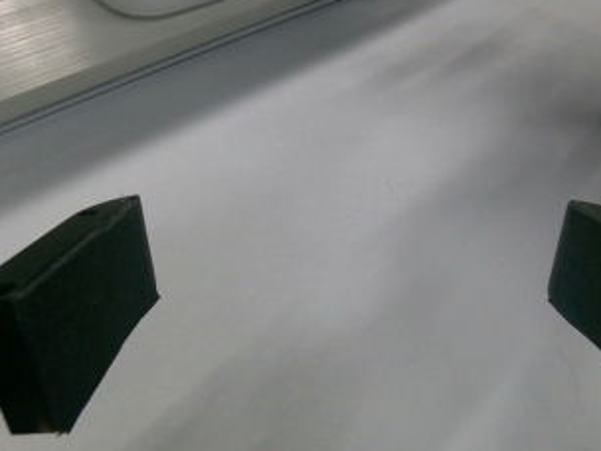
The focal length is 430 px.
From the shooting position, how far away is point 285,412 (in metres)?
0.13

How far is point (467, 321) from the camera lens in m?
0.14

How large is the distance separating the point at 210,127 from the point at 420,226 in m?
0.10

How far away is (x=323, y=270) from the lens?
156 mm

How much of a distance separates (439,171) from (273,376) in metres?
0.12

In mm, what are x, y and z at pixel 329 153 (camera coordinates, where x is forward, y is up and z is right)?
(194, 33, 13)

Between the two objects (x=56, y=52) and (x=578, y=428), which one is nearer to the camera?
(x=578, y=428)

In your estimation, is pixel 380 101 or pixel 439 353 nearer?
pixel 439 353

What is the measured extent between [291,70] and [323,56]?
2.3 centimetres

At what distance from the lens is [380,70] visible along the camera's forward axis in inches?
9.25

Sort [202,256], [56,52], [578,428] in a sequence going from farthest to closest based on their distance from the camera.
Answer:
[56,52] > [202,256] > [578,428]

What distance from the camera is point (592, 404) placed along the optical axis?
0.13 meters

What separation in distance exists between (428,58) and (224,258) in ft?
0.56

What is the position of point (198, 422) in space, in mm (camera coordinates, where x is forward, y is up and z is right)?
(123, -56, -29)

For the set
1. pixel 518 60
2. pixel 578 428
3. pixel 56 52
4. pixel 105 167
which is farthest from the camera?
pixel 518 60

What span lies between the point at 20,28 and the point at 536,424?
0.28m

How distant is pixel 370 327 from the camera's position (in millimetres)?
143

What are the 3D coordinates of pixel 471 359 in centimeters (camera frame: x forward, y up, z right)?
(13.7, -4.3, 5.6)

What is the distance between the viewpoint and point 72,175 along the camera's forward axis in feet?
0.59

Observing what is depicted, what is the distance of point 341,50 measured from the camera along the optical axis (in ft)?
0.80

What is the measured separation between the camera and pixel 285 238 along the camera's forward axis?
0.538ft

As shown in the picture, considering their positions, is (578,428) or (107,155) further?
(107,155)
